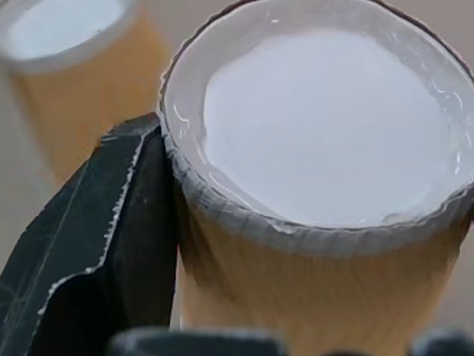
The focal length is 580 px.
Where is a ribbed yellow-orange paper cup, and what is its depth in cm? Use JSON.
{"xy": [300, 248], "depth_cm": 7.7}
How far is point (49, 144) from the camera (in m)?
0.215
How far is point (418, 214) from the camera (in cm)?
7.9
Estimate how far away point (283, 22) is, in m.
0.109
